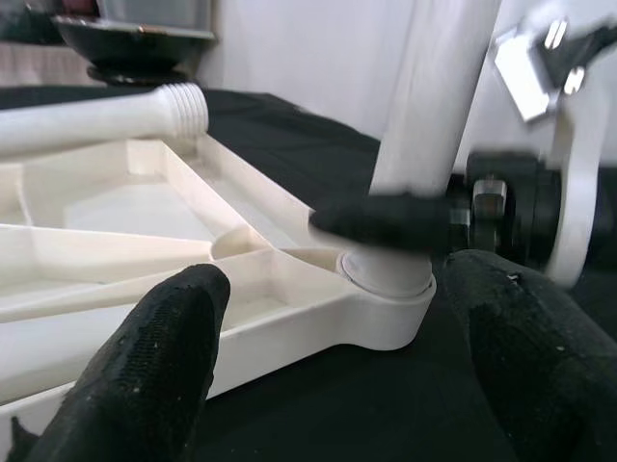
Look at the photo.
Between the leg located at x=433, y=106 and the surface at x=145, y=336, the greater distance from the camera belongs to the leg located at x=433, y=106.
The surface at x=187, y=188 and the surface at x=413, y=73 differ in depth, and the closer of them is the surface at x=413, y=73.
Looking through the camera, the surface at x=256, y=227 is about 29.9 cm away.
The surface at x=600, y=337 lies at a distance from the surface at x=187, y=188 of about 30.3 cm.
